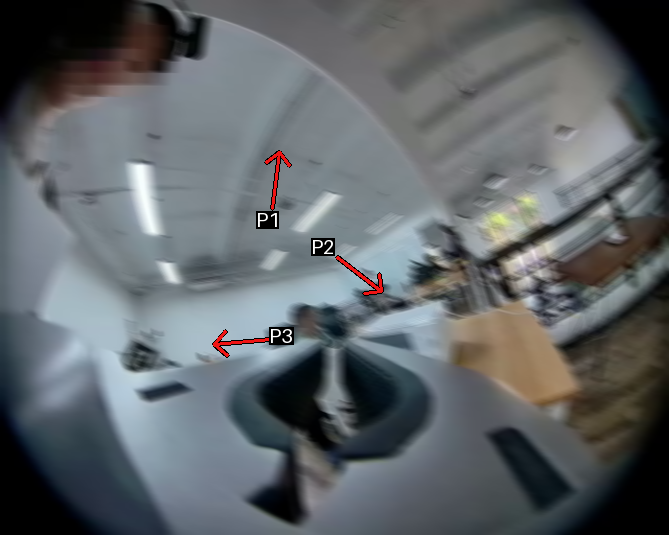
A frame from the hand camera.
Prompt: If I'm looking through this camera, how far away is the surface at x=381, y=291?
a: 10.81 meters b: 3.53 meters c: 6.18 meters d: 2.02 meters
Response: b: 3.53 meters

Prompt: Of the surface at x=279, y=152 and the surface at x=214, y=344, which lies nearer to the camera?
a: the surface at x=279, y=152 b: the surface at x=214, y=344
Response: a: the surface at x=279, y=152

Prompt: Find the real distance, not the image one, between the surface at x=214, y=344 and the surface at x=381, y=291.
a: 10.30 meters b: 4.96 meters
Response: b: 4.96 meters

